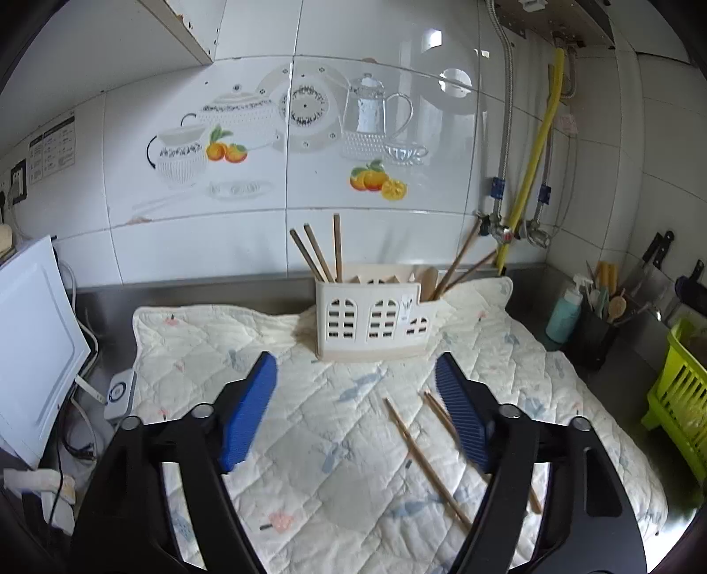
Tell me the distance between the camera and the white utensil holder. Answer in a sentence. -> The z-distance from the camera to the white utensil holder is 399 millimeters.
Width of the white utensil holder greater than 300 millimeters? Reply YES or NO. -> NO
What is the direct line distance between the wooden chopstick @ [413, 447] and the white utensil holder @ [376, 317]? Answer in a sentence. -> Between the wooden chopstick @ [413, 447] and the white utensil holder @ [376, 317], the distance is 193 millimeters.
